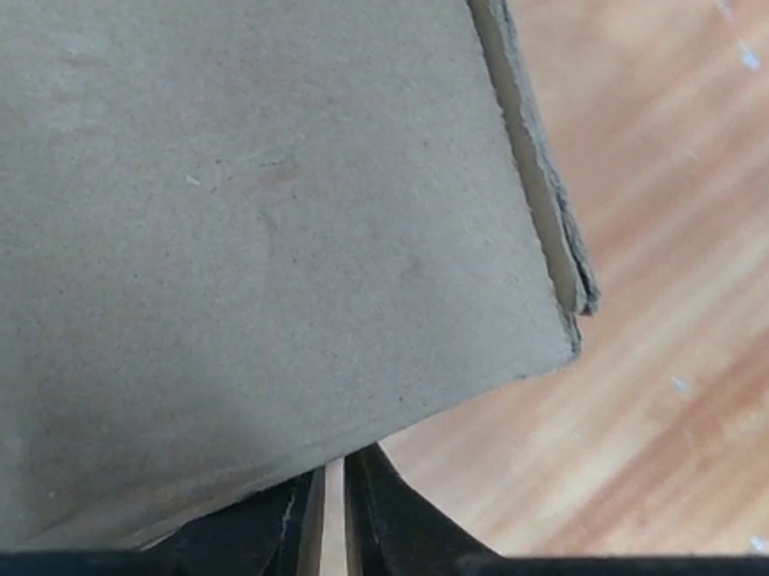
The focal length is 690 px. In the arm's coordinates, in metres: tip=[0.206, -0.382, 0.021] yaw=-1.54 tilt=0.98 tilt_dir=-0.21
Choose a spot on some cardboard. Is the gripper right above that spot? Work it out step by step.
Cardboard: pixel (144, 186)
Where the gripper would land: (329, 436)
Error right in the image ≈ -0.041 m
Error up in the image ≈ 0.049 m
Image right, in the arm's axes = (cos(yaw), sin(yaw)) = (cos(-1.54), sin(-1.54)) = (0.031, -1.000)
Image up, in the arm's axes = (-sin(yaw), cos(yaw)) = (1.000, 0.031)
Move = error right × image right + error up × image up = -0.041 × (0.031, -1.000) + 0.049 × (1.000, 0.031) = (0.048, 0.043) m
New position = tip + move = (0.206, -0.382) + (0.048, 0.043) = (0.254, -0.339) m
Length of the move = √(0.048² + 0.043²) = 0.064 m
Lined up (within 0.02 m)? 0.064 ≥ 0.02, so no
